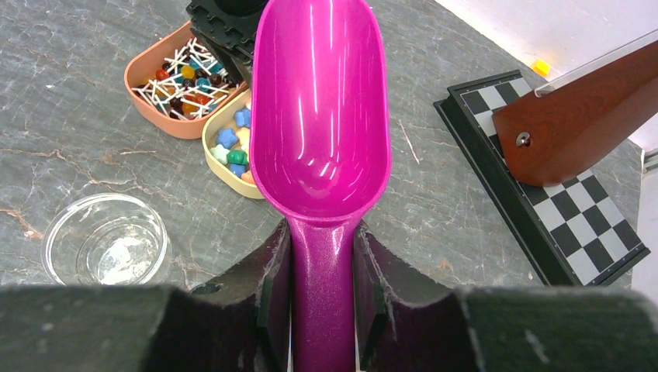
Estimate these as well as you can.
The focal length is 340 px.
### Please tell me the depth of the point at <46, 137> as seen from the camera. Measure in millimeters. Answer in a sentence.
The camera sees the point at <46, 137> at a depth of 332 mm.

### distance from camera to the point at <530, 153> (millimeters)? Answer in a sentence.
The distance from the camera to the point at <530, 153> is 407 mm.

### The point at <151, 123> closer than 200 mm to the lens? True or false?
False

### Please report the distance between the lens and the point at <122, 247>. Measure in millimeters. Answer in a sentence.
From where the picture was taken, the point at <122, 247> is about 312 mm away.

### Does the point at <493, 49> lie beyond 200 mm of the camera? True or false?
True

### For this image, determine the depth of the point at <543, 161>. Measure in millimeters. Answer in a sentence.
As far as I can tell, the point at <543, 161> is 397 mm from the camera.

